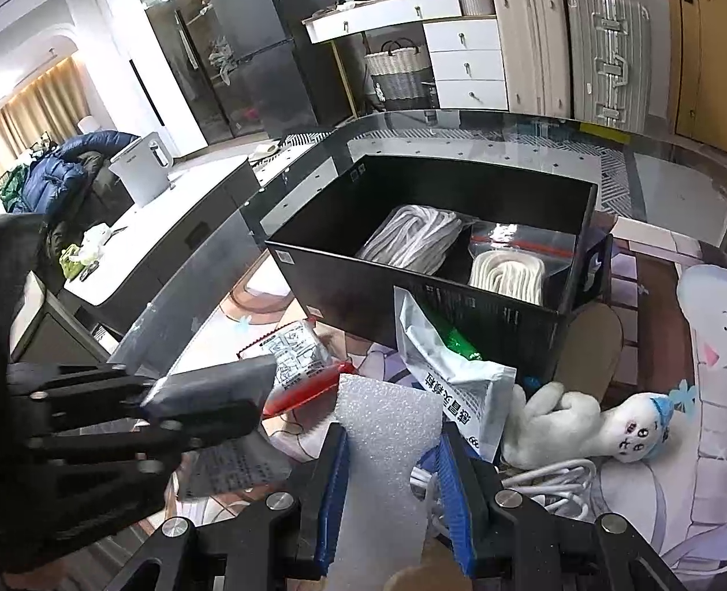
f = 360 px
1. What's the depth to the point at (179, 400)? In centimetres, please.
roughly 13.4 centimetres
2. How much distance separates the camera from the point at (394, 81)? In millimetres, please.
roughly 1638 millimetres
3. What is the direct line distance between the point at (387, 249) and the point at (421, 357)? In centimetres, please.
roughly 9.6 centimetres
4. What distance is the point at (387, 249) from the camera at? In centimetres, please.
roughly 25.0 centimetres
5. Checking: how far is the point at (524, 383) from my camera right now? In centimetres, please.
roughly 16.3 centimetres
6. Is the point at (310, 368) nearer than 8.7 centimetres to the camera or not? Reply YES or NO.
NO
